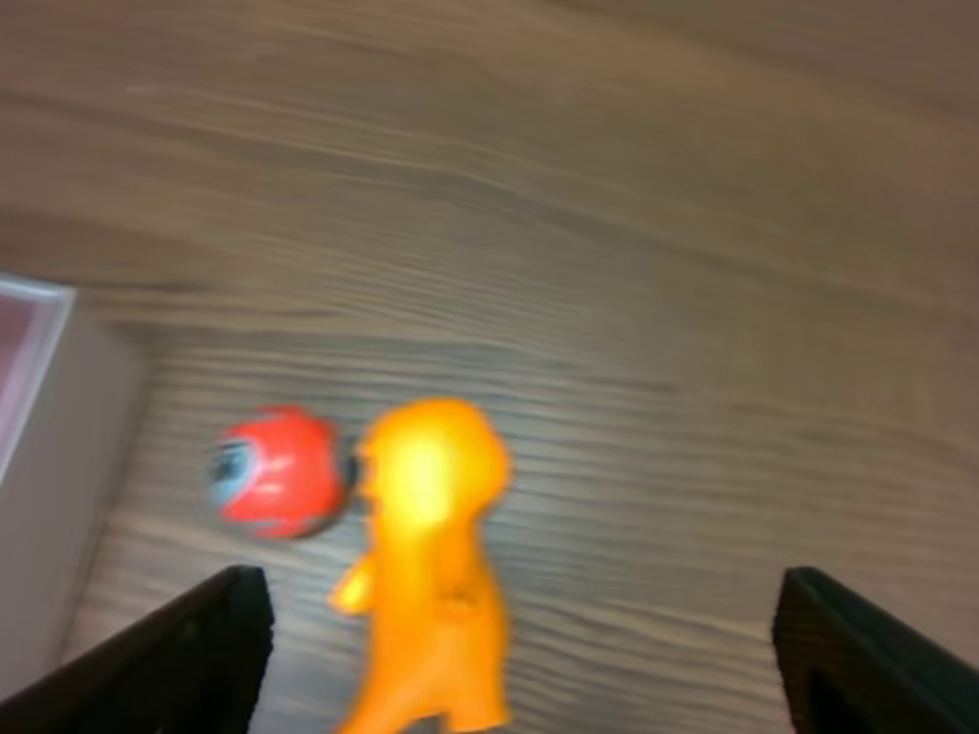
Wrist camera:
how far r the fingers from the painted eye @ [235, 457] Close to 21.5 centimetres.
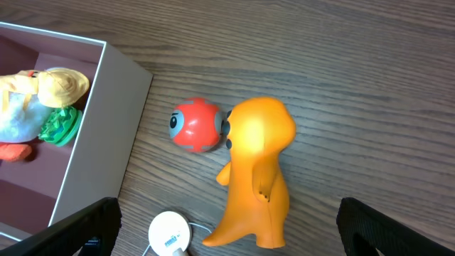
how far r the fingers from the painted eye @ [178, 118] Close to 14.8 centimetres.
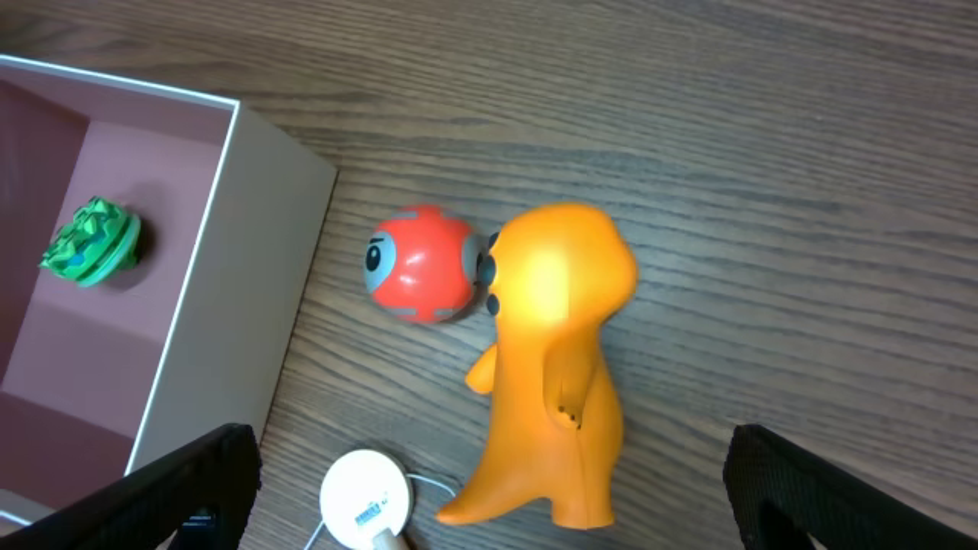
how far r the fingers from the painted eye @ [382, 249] Close to 14.8 centimetres.
